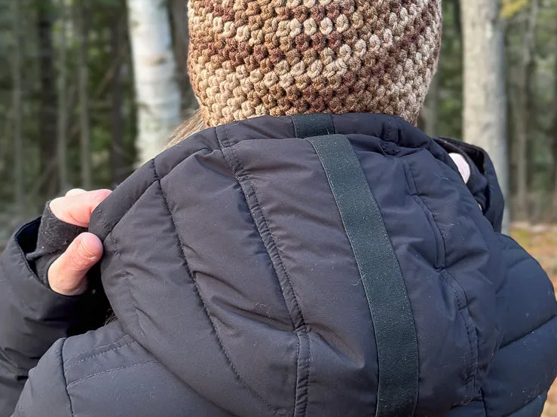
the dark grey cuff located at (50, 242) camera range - 0.883 meters
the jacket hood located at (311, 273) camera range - 0.760 meters
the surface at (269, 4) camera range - 0.871 meters
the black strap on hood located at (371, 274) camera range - 0.761 meters
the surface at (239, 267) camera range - 0.767 meters
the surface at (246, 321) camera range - 0.757 meters
